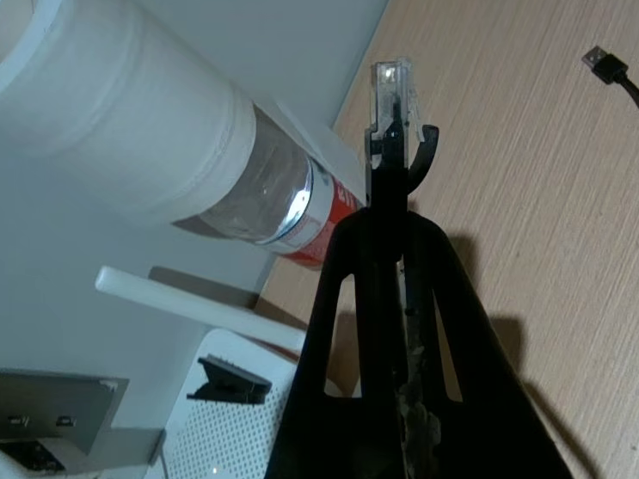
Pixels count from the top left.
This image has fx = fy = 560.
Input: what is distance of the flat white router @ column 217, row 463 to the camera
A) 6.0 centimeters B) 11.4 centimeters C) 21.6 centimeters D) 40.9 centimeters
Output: D) 40.9 centimeters
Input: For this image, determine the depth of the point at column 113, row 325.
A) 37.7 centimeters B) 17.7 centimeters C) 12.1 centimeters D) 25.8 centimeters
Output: A) 37.7 centimeters
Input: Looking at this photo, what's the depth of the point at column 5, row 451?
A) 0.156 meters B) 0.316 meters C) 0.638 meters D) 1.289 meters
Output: B) 0.316 meters
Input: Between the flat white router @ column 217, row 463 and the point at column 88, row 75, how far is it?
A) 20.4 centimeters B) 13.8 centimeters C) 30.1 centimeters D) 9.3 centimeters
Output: C) 30.1 centimeters
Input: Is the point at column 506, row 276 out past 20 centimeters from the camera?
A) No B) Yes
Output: B) Yes
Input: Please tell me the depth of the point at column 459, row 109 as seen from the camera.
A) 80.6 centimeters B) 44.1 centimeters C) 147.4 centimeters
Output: B) 44.1 centimeters
